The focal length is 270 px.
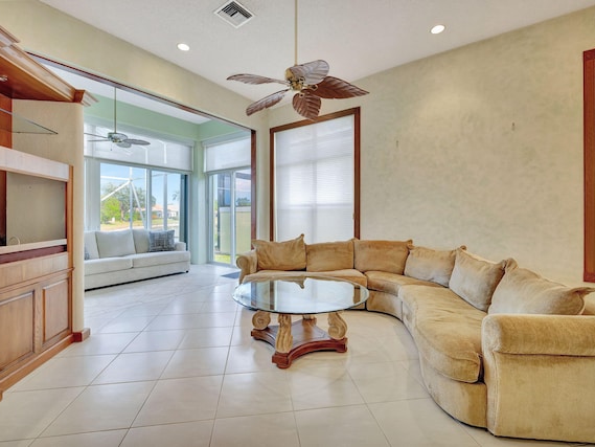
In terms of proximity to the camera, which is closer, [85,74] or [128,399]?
[128,399]

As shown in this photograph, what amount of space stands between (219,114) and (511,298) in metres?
4.48

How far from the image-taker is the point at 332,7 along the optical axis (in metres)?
2.75

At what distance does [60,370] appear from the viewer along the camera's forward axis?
2.14 meters

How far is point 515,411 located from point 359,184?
333cm

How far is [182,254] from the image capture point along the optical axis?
5.78m

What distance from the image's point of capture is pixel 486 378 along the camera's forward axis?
1.53 m

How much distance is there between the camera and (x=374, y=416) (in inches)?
63.7

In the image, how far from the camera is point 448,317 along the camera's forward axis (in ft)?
6.85

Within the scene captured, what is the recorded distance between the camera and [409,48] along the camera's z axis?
11.5 ft

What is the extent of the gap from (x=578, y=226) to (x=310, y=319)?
9.57 feet

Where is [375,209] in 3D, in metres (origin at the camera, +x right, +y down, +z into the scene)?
(1.21, -0.21, 4.20)

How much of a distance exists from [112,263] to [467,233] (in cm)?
545

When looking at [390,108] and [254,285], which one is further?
[390,108]

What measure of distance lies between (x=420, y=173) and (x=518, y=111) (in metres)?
1.21

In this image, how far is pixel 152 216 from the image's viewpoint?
6.44m

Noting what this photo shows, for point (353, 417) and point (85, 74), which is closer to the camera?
point (353, 417)

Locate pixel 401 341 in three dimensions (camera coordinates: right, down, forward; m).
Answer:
(1.00, 1.14, 2.62)

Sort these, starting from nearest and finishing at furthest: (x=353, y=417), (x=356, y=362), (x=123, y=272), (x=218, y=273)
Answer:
(x=353, y=417)
(x=356, y=362)
(x=123, y=272)
(x=218, y=273)

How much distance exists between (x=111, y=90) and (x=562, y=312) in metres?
6.72

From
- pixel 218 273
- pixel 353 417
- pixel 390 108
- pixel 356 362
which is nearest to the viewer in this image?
pixel 353 417

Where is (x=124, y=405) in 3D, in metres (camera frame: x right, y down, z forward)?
(-1.08, 1.14, 1.72)

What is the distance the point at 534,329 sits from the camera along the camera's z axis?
1.42m
